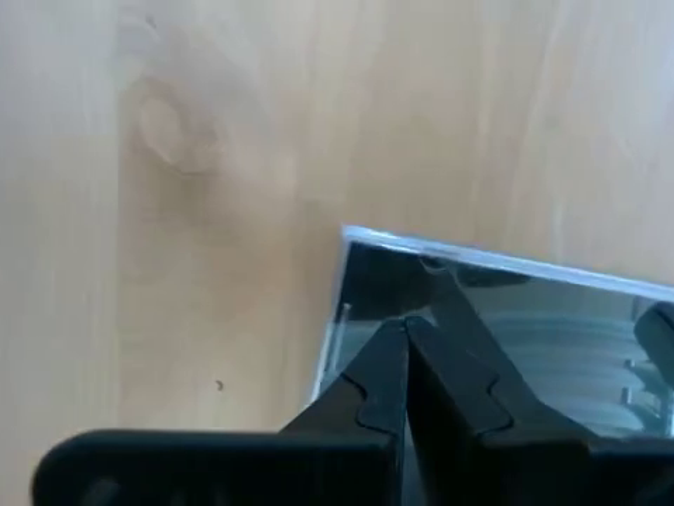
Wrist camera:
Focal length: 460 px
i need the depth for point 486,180 From where the picture was taken, point 486,180 is about 4.8 inches away.
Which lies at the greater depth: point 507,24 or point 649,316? Given point 507,24 and point 649,316, the farther one from the lens is point 649,316.
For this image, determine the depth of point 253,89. Point 253,89 appears at a camera distance of 4.4 inches.
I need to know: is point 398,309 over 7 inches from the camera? no
